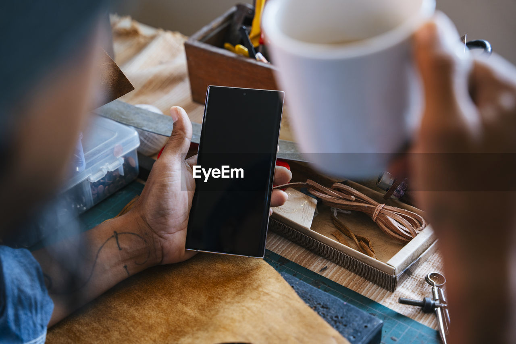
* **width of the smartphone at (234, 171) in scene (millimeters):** 80
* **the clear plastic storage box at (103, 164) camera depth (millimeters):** 738
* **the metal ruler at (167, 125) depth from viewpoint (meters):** 0.779
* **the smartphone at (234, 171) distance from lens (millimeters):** 645
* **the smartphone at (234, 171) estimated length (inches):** 6.6
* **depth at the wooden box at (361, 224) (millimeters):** 699
